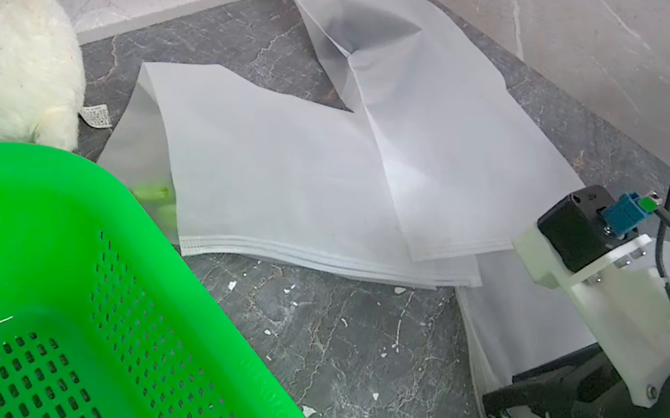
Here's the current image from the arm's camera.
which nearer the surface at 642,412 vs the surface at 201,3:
surface at 642,412
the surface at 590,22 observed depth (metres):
0.621
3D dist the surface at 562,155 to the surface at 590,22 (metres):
0.202
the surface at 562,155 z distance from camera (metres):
0.533
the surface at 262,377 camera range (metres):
0.191
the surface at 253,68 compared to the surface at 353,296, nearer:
surface at 353,296
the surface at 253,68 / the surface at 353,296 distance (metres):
0.242
